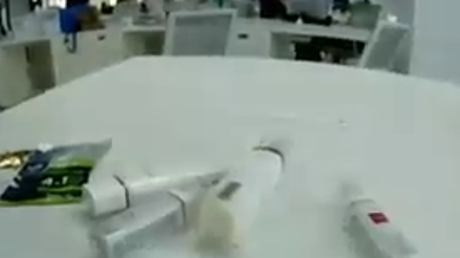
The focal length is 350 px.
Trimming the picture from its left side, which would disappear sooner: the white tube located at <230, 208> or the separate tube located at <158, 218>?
The separate tube
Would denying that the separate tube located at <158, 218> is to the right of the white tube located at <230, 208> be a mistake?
No
